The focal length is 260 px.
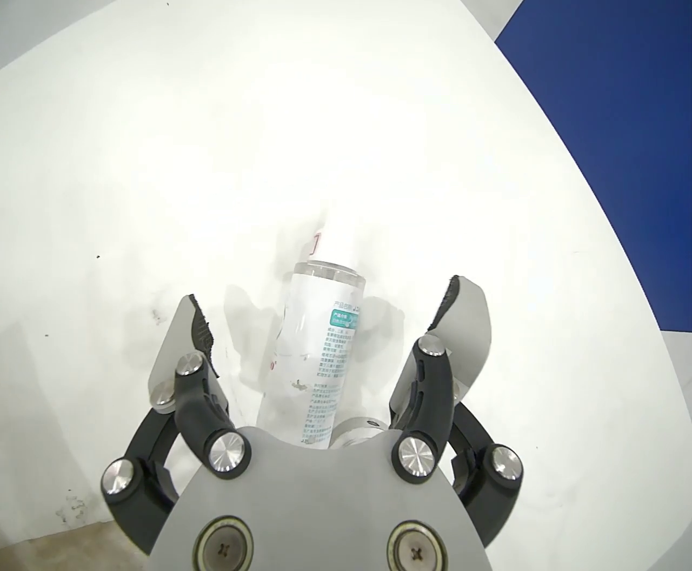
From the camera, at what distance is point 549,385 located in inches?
15.01

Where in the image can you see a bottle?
[319,346]
